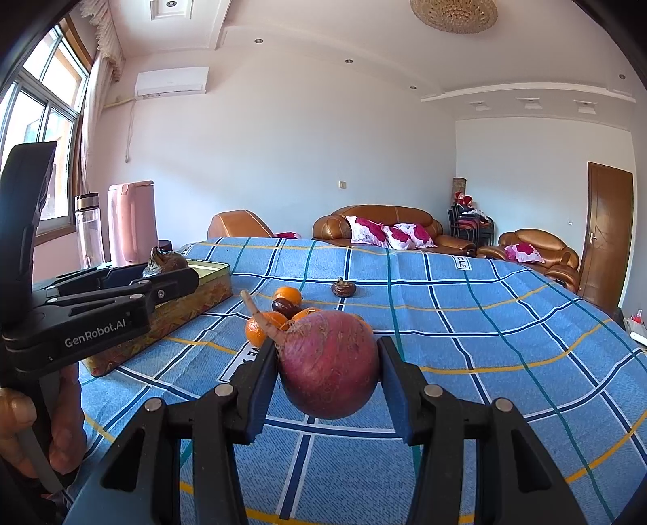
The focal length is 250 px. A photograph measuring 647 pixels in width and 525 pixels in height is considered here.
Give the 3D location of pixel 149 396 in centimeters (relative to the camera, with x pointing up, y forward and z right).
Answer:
(-10.6, 16.1, -15.9)

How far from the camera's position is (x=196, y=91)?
5.705 feet

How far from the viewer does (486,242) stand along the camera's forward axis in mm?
3435

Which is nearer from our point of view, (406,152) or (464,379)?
(464,379)

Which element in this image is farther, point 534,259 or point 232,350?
point 534,259

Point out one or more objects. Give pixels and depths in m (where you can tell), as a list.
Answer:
- pink jug (131, 220): 0.378 m
- purple-red fruit (328, 364): 0.091 m
- lone brown fruit (343, 288): 0.406 m
- dark fruit (284, 306): 0.311 m
- clear bottle (89, 228)
- tin (202, 295): 0.333 m

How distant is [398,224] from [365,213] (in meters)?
0.465

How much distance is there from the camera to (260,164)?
7.962 ft

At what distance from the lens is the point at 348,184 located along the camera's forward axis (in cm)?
299.5

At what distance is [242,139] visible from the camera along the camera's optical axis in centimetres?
224.0

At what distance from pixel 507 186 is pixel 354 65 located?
301.6cm

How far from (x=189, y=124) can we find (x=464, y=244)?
375.2 cm

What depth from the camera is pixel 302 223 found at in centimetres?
286.2

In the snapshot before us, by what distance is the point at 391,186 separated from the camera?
3.311 metres

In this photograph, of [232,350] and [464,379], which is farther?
[232,350]

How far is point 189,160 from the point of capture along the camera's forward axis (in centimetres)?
203.8

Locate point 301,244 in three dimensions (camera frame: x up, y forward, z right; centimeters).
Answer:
(7.0, 51.6, -5.2)

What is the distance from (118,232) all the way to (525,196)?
177.99 inches
